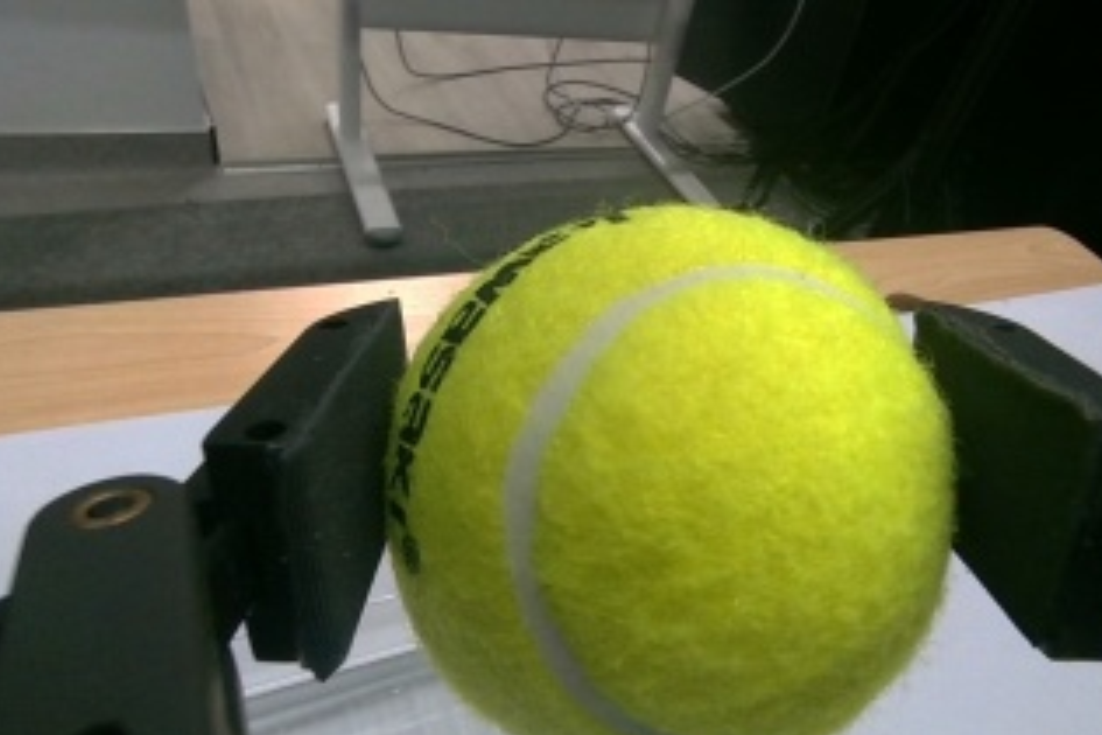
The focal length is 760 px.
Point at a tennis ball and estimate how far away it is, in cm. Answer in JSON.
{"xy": [673, 446], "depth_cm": 6.0}
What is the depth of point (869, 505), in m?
0.065
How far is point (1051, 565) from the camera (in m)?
0.080
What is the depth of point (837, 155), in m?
1.886
